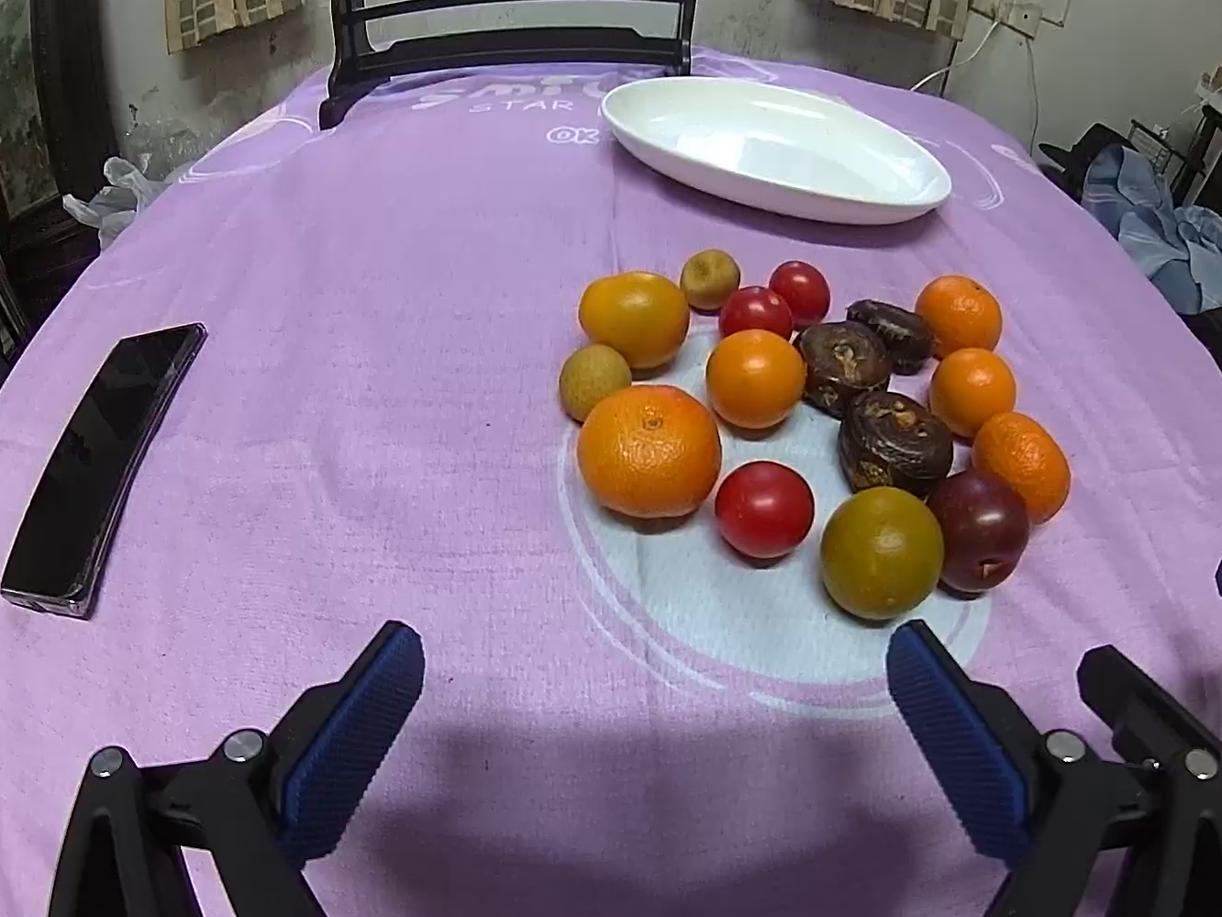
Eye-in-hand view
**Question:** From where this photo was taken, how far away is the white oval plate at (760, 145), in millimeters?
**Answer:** Depth: 378 millimeters.

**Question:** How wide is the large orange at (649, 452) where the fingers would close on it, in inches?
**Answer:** It measures about 1.7 inches.

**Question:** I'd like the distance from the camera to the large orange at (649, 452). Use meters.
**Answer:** It's 0.158 meters away.

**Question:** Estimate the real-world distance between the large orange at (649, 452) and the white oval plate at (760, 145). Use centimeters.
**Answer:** roughly 34.0 centimeters

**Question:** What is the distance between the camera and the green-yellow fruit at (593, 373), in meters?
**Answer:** Around 0.189 meters.

